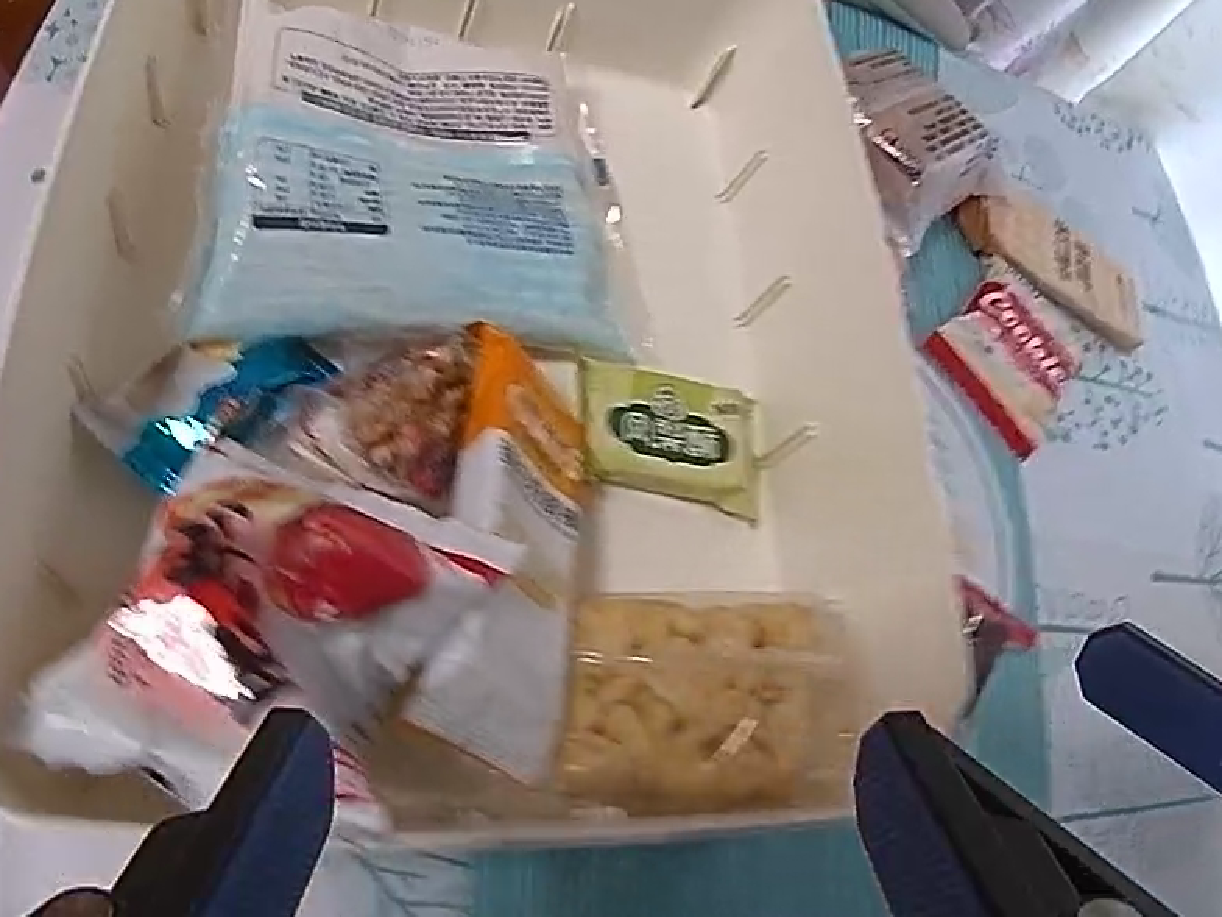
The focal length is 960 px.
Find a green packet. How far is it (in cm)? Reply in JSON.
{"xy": [671, 435], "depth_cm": 31.7}
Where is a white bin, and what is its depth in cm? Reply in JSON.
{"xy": [766, 281], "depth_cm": 35.4}
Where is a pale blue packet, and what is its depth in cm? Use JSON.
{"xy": [342, 225], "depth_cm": 28.2}
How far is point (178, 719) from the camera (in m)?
0.172
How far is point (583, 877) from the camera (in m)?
0.274
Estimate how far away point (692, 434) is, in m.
0.320
